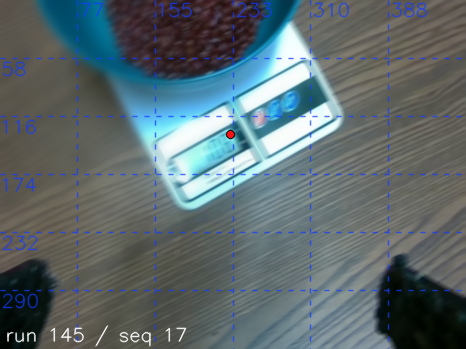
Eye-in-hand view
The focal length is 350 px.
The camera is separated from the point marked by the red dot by 27.6cm.
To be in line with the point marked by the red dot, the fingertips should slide 0.7cm to the right.
